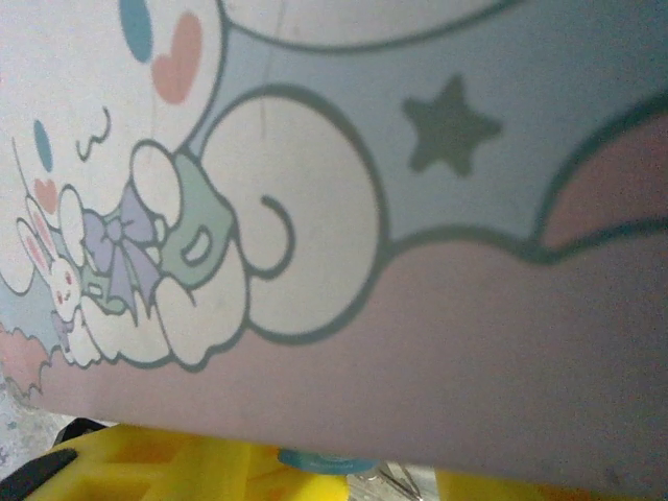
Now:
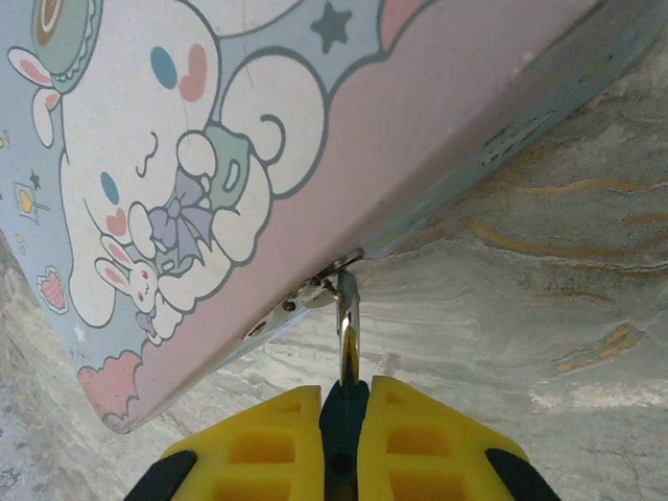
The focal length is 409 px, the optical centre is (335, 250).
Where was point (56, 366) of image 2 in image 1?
hidden
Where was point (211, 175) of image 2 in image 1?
moved
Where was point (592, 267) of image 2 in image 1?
out of view
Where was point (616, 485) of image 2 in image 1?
out of view
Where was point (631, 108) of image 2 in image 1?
out of view
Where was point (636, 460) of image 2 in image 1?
out of view
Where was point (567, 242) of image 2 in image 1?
out of view
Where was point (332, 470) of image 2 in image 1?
on the gripper
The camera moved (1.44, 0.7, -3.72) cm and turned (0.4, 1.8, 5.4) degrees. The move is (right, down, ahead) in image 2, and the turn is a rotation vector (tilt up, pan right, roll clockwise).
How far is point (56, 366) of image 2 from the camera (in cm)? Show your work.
Same point in image 1: hidden, so can't triangulate
Depth: about 37.1 cm
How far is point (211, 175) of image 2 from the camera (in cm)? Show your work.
Same point in image 1: it moved, so can't triangulate
Depth: about 7.2 cm
